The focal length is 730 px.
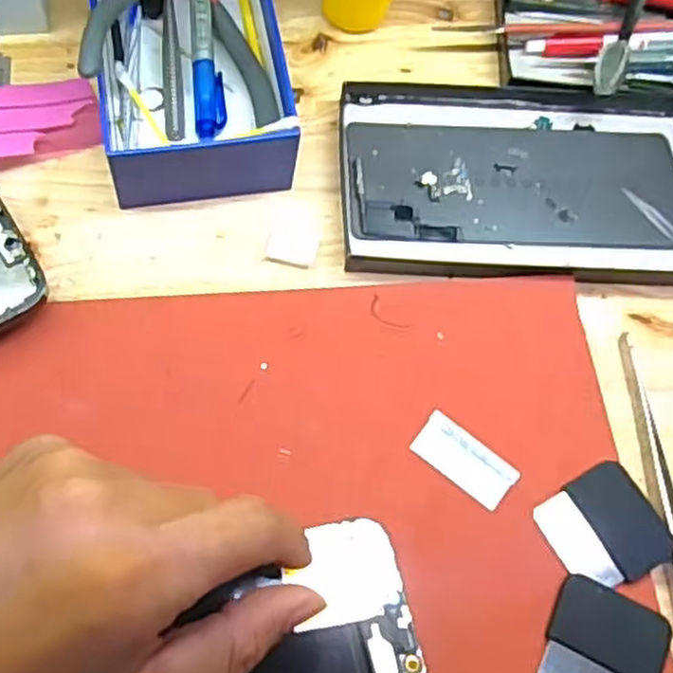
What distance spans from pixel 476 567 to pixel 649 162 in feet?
0.706

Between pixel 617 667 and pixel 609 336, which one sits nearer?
pixel 617 667

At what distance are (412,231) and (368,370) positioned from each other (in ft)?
0.238

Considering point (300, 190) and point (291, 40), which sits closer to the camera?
point (300, 190)

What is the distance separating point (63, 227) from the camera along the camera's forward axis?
1.037 ft

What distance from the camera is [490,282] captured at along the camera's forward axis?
1.075 ft

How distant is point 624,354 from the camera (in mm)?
326

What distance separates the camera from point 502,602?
0.916ft

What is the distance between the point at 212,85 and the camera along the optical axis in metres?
0.338

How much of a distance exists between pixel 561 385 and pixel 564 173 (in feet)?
0.356

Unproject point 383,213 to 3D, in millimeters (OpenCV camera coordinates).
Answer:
(21, -57, 336)

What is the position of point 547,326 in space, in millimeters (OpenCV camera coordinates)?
(88, -5, 321)

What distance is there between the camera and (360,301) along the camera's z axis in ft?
1.037

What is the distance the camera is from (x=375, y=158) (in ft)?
1.135

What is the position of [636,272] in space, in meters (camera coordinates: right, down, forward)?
(0.135, -0.030, 0.348)

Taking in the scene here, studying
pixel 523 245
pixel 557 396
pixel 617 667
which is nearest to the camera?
pixel 617 667

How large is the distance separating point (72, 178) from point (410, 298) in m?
0.165

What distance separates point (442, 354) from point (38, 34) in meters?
0.257

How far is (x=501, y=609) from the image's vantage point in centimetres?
27.8

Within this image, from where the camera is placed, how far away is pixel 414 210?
0.339m

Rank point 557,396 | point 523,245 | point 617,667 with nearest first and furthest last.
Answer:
point 617,667
point 557,396
point 523,245

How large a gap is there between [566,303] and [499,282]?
0.030 metres

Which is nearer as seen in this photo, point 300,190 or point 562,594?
point 562,594
